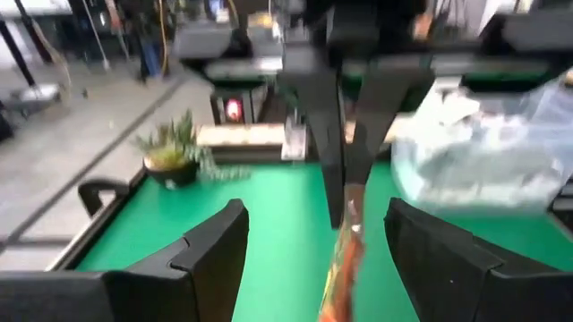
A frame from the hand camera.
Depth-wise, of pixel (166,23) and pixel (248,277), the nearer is pixel (248,277).
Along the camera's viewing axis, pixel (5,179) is 2.3 m out.
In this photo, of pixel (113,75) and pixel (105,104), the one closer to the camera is pixel (105,104).
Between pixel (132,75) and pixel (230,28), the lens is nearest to pixel (230,28).
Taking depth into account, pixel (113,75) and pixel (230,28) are 5.6 m apart.
